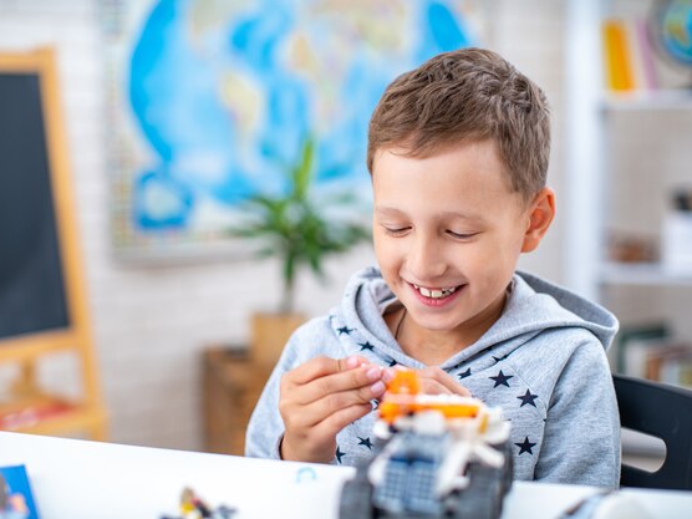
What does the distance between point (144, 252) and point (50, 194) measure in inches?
19.8

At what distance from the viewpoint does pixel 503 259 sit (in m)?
1.09

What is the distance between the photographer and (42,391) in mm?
2741

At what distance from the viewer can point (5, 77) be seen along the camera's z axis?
250 cm

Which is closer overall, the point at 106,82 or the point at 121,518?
the point at 121,518

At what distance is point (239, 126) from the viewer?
3.18 metres

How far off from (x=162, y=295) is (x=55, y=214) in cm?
62

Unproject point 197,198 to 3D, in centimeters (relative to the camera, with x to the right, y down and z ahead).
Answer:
(-51, -21, 312)

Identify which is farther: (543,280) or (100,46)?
(100,46)

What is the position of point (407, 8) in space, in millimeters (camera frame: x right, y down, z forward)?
(237, -967, 3526)

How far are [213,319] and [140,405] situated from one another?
39 cm

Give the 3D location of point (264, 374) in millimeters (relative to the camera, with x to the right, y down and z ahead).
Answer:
(-250, 351, 2810)

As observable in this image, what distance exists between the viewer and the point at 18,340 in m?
2.52

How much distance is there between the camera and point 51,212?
102 inches

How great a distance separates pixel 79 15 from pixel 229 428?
1366mm

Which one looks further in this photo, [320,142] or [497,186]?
[320,142]

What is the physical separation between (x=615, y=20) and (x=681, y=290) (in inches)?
49.6

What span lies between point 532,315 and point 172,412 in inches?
88.4

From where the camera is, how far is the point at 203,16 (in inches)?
121

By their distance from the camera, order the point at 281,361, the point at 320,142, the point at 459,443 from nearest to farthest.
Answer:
the point at 459,443 < the point at 281,361 < the point at 320,142

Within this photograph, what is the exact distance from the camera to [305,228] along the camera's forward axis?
288cm

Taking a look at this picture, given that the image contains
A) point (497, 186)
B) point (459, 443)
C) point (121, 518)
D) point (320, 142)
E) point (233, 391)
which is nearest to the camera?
point (459, 443)

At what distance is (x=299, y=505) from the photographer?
759 millimetres
